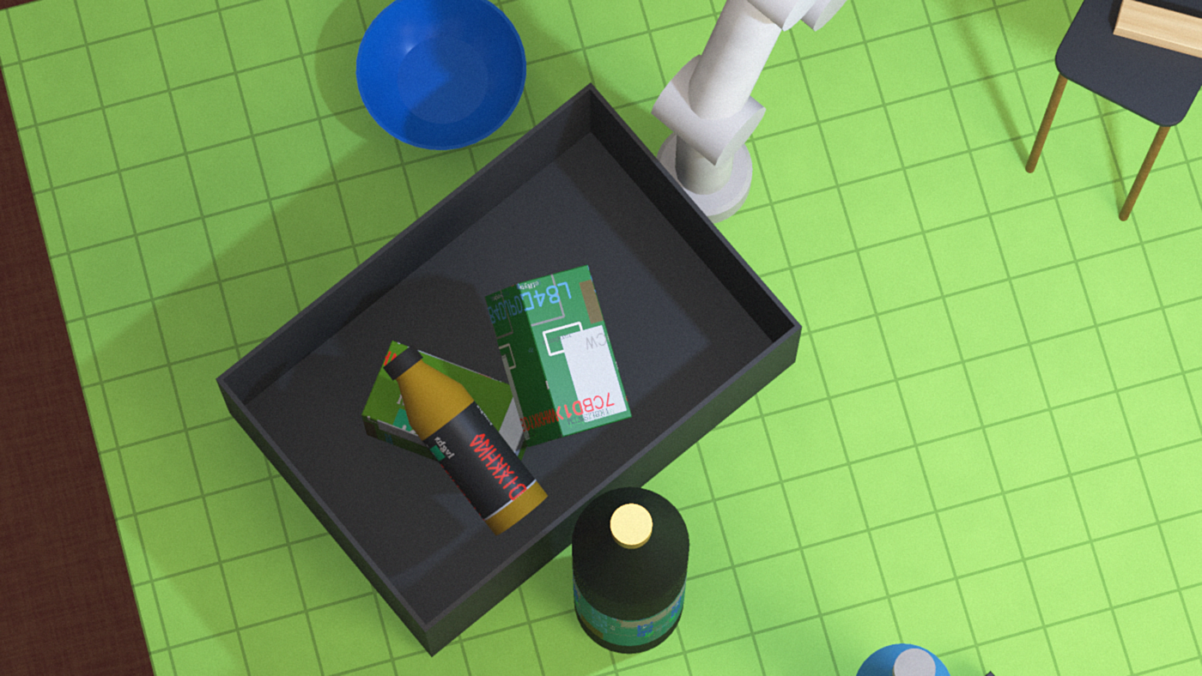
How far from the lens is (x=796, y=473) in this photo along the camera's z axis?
3271 millimetres

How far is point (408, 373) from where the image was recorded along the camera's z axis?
315.2 cm

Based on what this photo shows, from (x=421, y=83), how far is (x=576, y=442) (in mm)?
329

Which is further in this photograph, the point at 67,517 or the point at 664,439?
the point at 67,517

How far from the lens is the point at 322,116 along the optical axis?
3.344m

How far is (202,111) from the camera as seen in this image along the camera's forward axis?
334.5 cm

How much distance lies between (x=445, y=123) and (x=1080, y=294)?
21.21 inches

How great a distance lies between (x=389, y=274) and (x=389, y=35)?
214mm

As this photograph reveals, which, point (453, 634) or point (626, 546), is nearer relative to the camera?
point (626, 546)

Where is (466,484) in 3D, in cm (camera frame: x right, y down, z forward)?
(-10.4, 11.4, 315.1)

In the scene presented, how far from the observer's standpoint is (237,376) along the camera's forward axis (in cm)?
319.0

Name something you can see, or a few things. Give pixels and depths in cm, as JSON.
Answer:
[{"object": "bottle", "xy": [629, 569], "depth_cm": 298.1}]

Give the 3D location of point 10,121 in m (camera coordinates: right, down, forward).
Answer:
(-0.596, -0.219, 4.097)

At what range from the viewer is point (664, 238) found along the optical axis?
10.877 feet

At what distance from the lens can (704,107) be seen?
3.104 m

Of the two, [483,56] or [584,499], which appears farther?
[483,56]

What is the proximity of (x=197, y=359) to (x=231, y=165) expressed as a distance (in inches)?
6.52

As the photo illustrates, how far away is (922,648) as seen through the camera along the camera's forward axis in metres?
3.045
